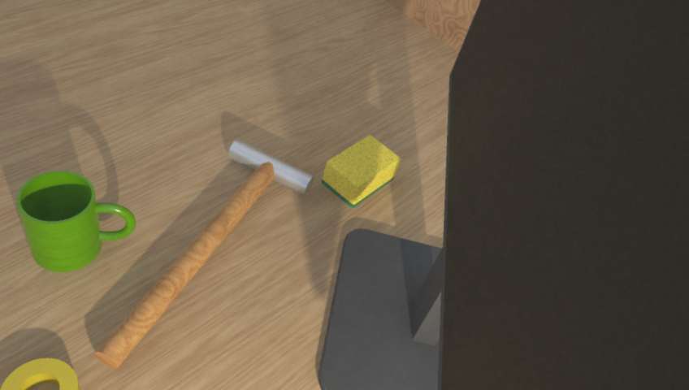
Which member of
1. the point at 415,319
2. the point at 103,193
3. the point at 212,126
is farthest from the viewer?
the point at 212,126

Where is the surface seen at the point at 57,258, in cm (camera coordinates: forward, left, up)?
(58.3, 28.5, -6.3)

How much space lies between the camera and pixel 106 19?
2.956ft

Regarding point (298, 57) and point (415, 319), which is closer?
point (415, 319)

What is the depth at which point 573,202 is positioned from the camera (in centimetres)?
29.8

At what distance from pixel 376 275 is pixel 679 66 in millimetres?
467

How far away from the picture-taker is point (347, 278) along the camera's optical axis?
0.657 metres

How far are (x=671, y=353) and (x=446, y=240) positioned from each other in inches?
13.61

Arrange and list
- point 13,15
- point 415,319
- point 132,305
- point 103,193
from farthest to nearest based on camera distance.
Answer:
point 13,15, point 103,193, point 415,319, point 132,305

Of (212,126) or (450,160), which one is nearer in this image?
(450,160)

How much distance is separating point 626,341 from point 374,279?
0.450 metres

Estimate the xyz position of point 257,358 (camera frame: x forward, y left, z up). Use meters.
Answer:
(0.581, 0.086, -0.162)

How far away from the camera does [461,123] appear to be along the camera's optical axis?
0.606 metres

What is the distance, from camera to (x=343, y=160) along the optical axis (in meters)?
0.739

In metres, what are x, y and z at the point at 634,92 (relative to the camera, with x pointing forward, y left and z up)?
(0.264, -0.130, 0.046)

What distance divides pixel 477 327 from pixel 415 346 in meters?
0.234

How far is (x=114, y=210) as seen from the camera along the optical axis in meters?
0.584

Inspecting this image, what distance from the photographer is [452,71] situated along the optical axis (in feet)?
2.403

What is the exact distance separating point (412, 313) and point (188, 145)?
0.356 metres

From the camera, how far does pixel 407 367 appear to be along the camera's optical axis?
1.962 feet

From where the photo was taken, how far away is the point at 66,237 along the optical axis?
0.564 metres

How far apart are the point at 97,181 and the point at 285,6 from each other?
503 mm
